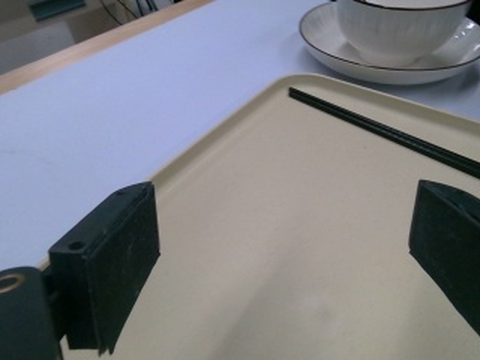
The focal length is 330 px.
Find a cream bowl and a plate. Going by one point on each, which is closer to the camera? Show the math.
Cream bowl: at (395, 33), depth ≈ 26.3 cm
Plate: at (455, 56), depth ≈ 30.6 cm
Compare the depths: 26.3 < 30.6
Closer to the camera: cream bowl
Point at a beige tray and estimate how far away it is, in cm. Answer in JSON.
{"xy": [288, 279], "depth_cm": 16.9}
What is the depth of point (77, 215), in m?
0.21
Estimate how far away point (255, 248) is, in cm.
18.3
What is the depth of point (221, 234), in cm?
19.0
